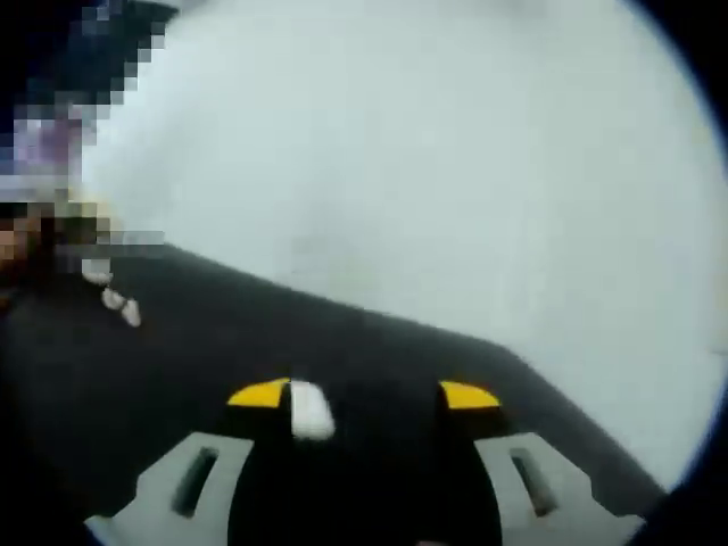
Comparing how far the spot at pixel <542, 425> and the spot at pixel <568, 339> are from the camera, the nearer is the spot at pixel <542, 425>.
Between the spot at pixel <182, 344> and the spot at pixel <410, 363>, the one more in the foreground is the spot at pixel <182, 344>.
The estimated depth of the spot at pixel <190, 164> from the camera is 62.3cm.
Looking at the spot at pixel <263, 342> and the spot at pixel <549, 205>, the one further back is the spot at pixel <549, 205>.
